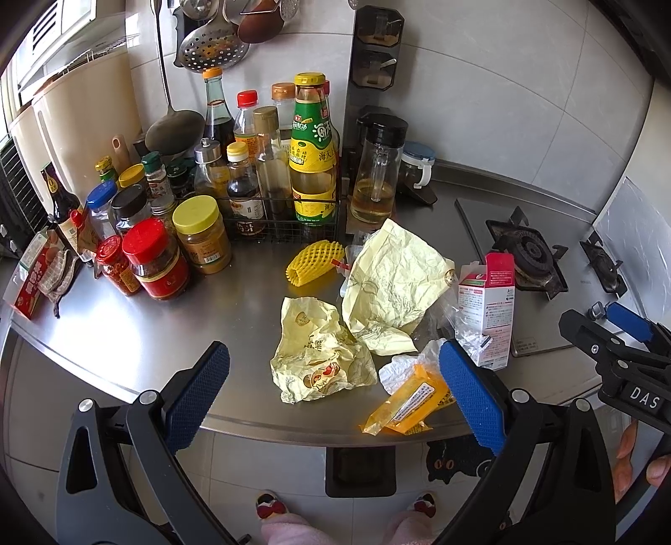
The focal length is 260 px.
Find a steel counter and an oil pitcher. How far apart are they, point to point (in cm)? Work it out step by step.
Steel counter: pixel (126, 331), depth ~ 30.0 cm
Oil pitcher: pixel (378, 176), depth ~ 39.2 cm
Difference in the image plane ~ 47.0 cm
Depth difference = 39.2 - 30.0 = 9.2 cm
Straight-line distance = sqrt(difference in the image plane**2 + depth difference**2) = sqrt(47.0**2 + 9.2**2) = 47.9 cm
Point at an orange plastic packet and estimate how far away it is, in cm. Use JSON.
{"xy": [413, 403], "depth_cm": 23.0}
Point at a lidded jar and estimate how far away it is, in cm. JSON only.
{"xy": [415, 168], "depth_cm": 49.8}
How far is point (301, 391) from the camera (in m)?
0.257
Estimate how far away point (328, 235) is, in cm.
42.6
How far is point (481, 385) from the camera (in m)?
0.074
